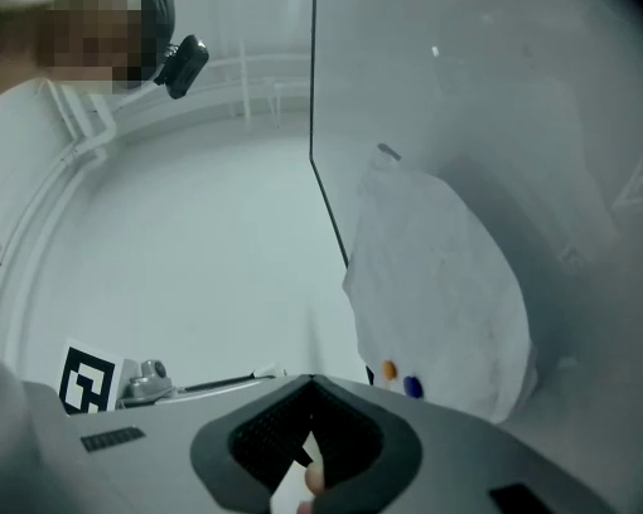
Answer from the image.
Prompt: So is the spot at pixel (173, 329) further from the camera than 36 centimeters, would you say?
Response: Yes

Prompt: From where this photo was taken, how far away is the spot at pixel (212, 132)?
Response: 154.8 centimeters

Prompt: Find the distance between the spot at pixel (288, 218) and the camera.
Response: 100.0 centimeters

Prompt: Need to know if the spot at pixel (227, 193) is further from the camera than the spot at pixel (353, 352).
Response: Yes

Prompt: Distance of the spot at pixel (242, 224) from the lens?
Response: 94.6 centimeters

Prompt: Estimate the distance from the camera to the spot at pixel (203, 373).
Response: 55.4 centimeters

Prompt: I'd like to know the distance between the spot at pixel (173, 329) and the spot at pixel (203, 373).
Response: 23.1 centimeters

